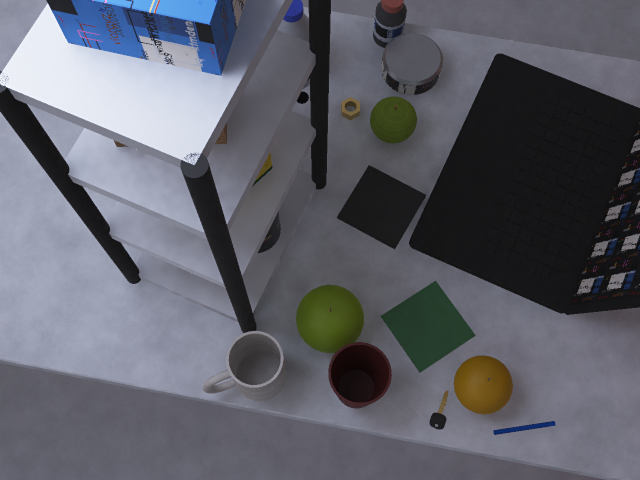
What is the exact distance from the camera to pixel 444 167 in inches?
43.42

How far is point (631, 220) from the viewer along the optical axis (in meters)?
1.01

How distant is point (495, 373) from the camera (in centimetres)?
95.6

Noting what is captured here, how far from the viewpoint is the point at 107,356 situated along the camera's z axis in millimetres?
1025

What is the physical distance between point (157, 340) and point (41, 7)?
1.781ft

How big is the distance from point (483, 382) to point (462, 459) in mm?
894

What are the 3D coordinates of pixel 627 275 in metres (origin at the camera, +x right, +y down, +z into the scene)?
(0.363, 0.042, 0.957)

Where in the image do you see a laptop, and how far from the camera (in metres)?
(542, 192), 1.091 metres

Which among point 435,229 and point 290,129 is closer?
point 290,129

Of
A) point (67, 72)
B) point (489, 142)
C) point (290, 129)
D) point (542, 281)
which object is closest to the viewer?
point (67, 72)

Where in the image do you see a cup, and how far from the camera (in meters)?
(359, 374), 1.014 meters

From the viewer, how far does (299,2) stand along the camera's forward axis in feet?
3.34

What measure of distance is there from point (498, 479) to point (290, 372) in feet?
3.05

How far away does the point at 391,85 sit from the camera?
3.763 feet

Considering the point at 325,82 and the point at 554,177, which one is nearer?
the point at 325,82

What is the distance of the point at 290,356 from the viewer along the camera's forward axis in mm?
1026

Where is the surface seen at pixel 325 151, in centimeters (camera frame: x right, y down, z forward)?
(0.7, -10.9, 100.2)

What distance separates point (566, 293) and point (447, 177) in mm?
218

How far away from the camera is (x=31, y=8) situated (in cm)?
120.2
